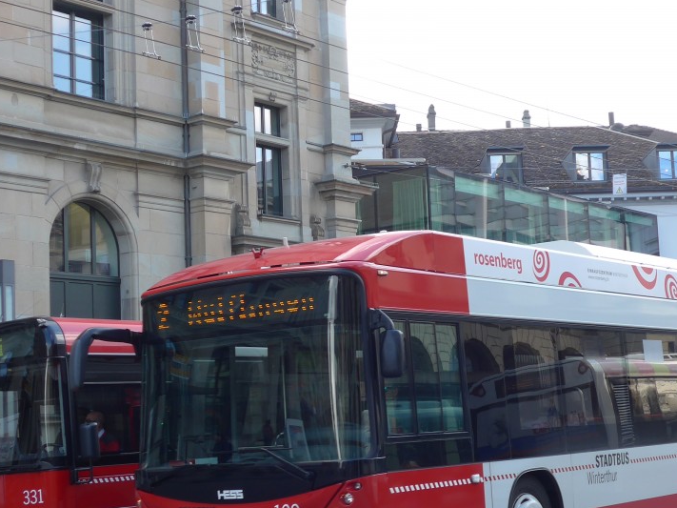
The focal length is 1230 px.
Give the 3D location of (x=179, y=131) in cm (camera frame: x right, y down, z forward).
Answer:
(-351, -271, 2766)

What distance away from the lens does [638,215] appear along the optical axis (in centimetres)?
4602

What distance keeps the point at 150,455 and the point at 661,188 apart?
43.7 m

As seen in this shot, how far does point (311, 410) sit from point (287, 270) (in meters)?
1.19

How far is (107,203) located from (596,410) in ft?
51.6

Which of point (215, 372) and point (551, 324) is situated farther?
point (551, 324)

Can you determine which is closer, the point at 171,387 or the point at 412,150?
the point at 171,387

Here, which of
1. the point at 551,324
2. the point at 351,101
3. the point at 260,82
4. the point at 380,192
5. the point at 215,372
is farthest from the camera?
the point at 351,101

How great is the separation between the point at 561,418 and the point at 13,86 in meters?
15.6

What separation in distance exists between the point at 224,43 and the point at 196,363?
19.2 m

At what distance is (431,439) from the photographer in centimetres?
1023

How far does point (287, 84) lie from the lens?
100 feet

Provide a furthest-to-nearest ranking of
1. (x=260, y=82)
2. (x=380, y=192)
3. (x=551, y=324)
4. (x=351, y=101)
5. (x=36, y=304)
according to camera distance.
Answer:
1. (x=351, y=101)
2. (x=380, y=192)
3. (x=260, y=82)
4. (x=36, y=304)
5. (x=551, y=324)

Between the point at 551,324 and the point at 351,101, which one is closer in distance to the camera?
the point at 551,324

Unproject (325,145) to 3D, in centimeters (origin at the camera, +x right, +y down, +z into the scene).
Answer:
(-33, -274, 3135)

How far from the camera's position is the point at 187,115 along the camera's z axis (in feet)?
90.8

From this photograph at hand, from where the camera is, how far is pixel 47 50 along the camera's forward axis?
25068 millimetres

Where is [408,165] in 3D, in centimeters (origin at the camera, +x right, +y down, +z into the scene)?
(242, -303, 4222)

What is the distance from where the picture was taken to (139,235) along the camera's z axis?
26543 millimetres

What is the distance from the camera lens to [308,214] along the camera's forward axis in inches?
1201

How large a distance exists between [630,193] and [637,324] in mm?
39136

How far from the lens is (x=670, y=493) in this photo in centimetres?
1367

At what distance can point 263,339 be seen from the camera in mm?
10029
